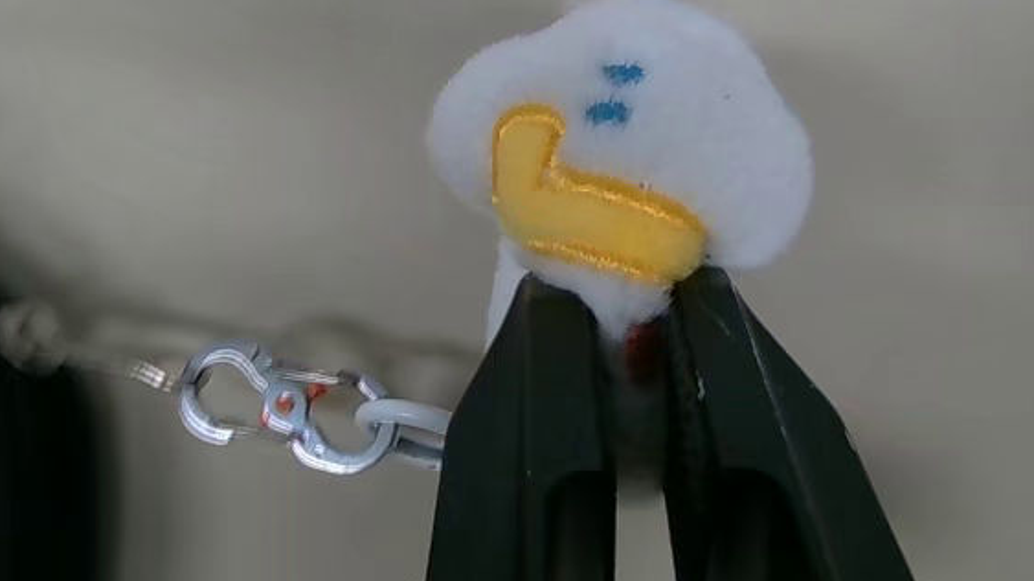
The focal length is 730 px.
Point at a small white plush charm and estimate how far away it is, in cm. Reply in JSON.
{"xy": [627, 140], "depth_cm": 8.2}
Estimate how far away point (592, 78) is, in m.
0.085
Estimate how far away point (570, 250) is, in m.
0.079
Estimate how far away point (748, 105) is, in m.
0.087
